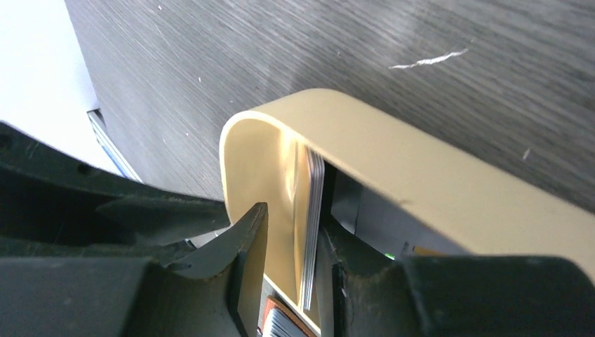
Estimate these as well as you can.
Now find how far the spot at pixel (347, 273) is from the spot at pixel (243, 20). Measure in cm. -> It comes to 13.8 centimeters.
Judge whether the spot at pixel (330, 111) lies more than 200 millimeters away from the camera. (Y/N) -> N.
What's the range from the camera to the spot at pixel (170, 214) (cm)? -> Around 15.8 centimeters.
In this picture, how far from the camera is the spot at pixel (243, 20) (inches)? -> 6.0 inches or so.
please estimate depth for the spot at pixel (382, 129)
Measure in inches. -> Somewhere near 4.1 inches.
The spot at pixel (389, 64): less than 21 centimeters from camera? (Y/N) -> Y.
